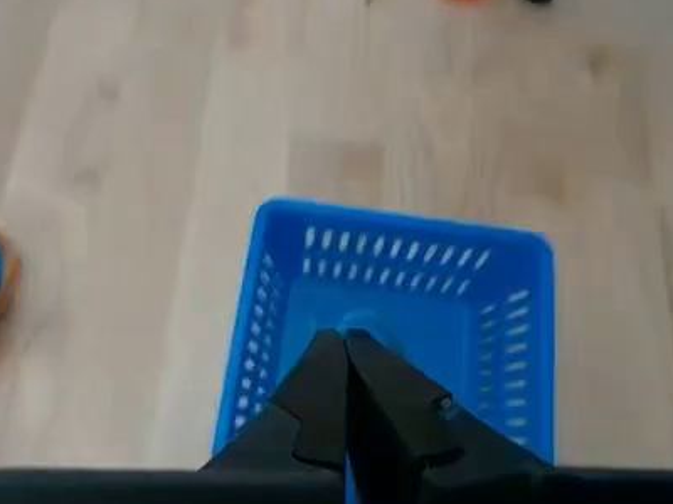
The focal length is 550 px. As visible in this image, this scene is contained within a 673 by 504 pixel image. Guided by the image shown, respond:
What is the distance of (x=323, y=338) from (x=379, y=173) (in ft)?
0.621

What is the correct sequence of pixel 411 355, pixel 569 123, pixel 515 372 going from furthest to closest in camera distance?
1. pixel 569 123
2. pixel 411 355
3. pixel 515 372

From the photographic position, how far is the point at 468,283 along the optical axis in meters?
0.246

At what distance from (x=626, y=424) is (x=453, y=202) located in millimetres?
127

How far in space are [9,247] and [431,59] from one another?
0.240 m

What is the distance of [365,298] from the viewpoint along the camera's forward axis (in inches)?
10.04

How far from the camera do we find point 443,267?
0.774 feet

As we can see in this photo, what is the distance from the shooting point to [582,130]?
0.979ft

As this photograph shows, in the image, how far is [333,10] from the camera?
1.024ft

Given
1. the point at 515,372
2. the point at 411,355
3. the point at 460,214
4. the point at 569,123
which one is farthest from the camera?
the point at 569,123

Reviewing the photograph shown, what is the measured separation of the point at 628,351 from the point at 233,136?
217 mm

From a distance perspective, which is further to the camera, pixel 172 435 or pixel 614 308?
pixel 614 308

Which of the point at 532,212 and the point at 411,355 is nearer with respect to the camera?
the point at 411,355

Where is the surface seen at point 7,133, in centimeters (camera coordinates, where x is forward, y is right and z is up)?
(27.0, -17.0, 6.2)

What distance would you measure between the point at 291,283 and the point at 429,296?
0.065 metres

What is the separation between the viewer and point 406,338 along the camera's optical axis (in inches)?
9.87

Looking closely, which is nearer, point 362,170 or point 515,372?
point 515,372

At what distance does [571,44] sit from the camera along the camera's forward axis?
1.038 ft

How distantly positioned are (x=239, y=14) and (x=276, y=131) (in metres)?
0.078

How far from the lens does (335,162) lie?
0.280 meters

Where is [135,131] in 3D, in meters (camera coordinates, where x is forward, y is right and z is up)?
(0.277, -0.104, 0.062)

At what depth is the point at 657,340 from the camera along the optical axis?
0.864ft

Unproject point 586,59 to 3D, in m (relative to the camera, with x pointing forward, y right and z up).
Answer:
(0.314, 0.137, 0.106)
